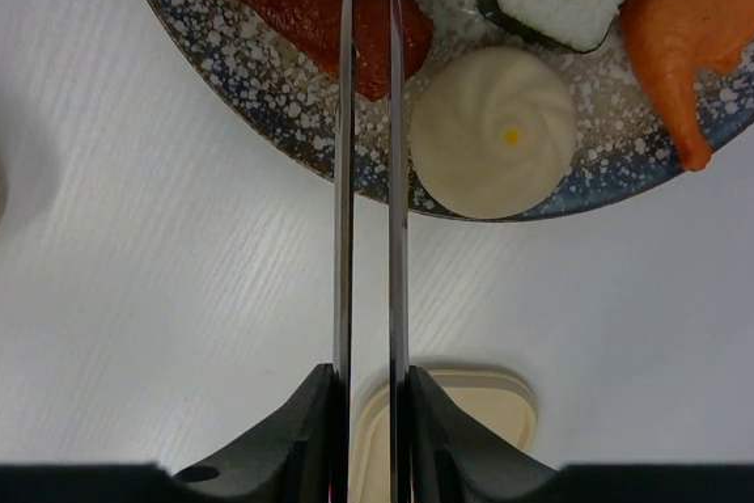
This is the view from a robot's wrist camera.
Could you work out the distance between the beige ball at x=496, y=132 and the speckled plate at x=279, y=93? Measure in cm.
Just about 7.9 cm.
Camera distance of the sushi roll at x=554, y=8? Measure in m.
0.162 m, roughly.
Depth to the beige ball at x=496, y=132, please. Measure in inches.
I'd estimate 6.4 in.
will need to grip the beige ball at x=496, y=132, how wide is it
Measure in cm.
Probably around 5.6 cm.
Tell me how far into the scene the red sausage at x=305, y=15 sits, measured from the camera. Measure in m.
Depth: 0.162 m.
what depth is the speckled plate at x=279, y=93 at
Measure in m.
0.183 m from the camera.
